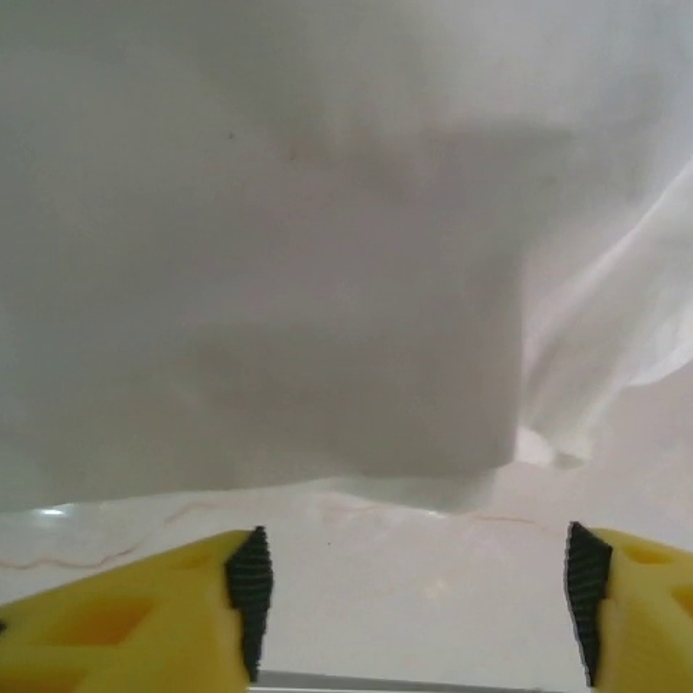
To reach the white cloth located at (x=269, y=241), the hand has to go left.
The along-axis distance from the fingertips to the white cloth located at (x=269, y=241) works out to 39 mm.
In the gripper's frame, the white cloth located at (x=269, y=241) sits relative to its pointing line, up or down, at 42 mm up.
